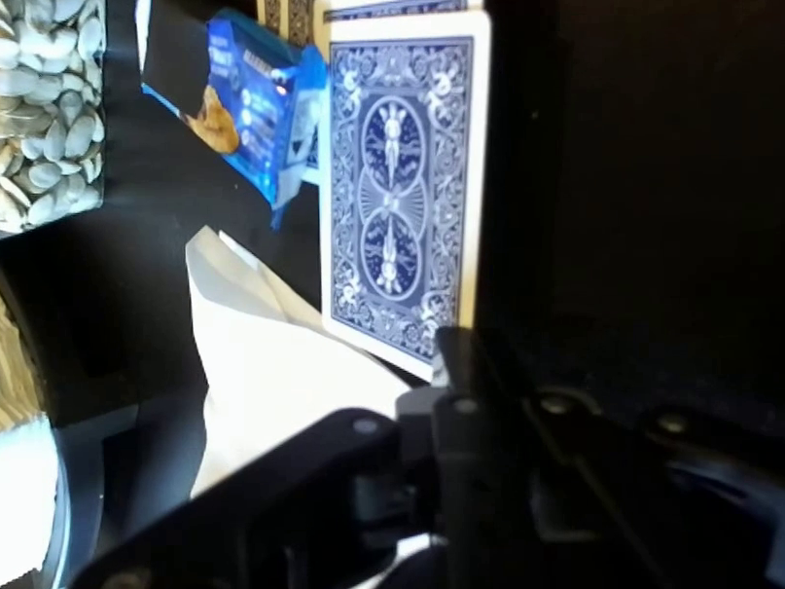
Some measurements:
Work out how long the blue-backed playing card at 409,62 is. In millimeters, please. approx. 92 mm
The blue-backed playing card at 409,62 is how far from the camera, in millimeters? approx. 173 mm
